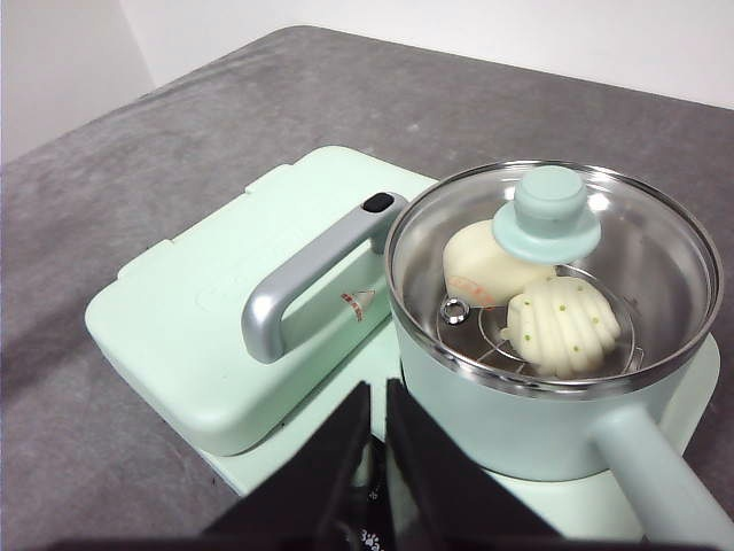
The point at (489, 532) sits 2.6 inches from the camera.
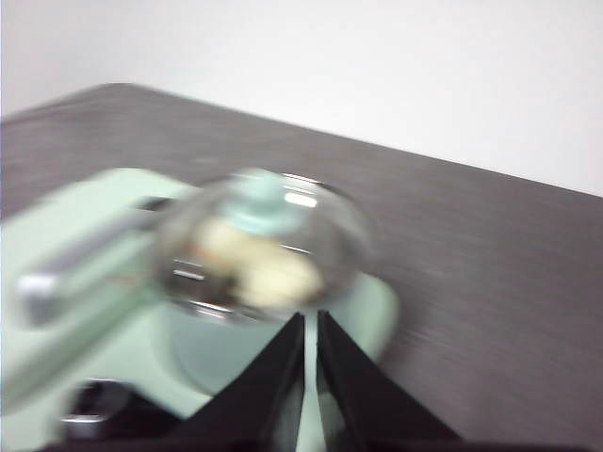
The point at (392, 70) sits 26.7 inches from the camera.
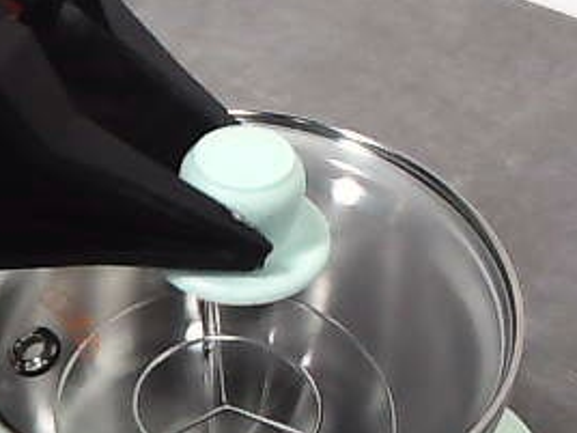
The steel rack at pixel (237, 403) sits 11.4 inches from the camera.
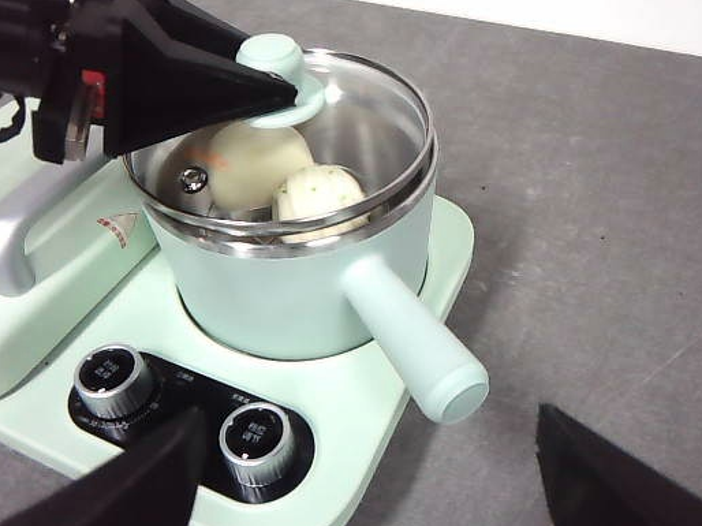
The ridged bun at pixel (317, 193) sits 12.9 inches from the camera.
